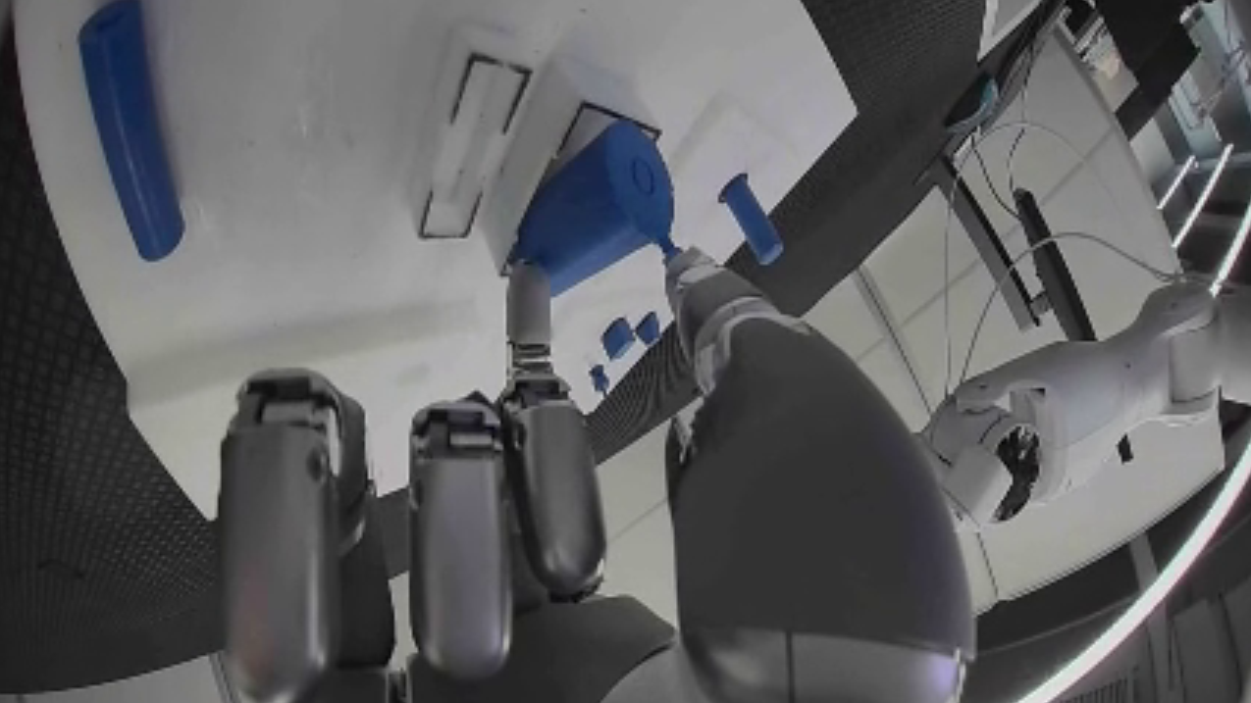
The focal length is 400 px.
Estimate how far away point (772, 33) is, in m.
0.14
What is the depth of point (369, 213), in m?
0.11
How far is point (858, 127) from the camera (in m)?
0.27
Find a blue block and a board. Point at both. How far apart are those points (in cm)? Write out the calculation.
Blue block: at (593, 213), depth ≈ 11.9 cm
Board: at (475, 145), depth ≈ 10.5 cm
Difference across the image ≈ 3.7 cm
Depth difference = 11.9 - 10.5 = 1.4 cm
Straight-line distance = √(difference across the image² + depth difference²) = √(3.7² + 1.4²) = 4.0 cm
